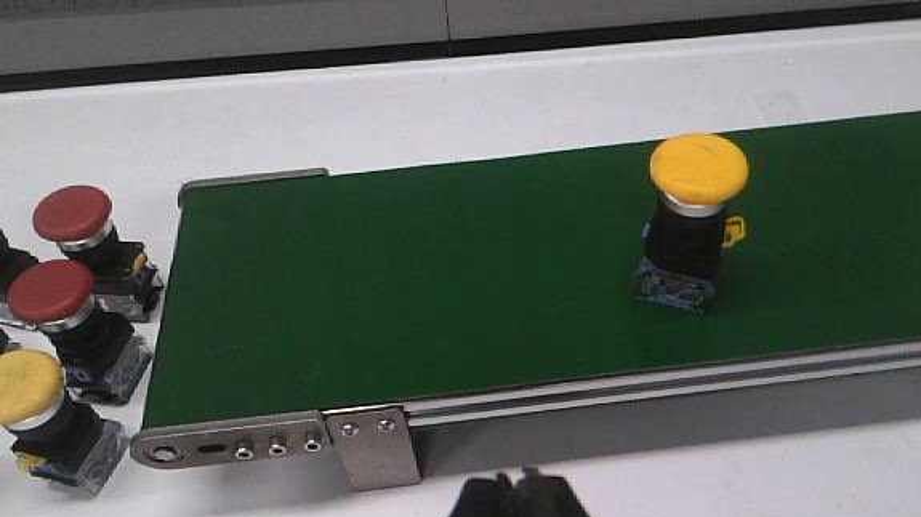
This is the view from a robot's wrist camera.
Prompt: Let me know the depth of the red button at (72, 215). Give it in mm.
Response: 401 mm.

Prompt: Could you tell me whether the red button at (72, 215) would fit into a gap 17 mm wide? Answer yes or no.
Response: No.

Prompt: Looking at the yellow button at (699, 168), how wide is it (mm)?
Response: 39 mm.

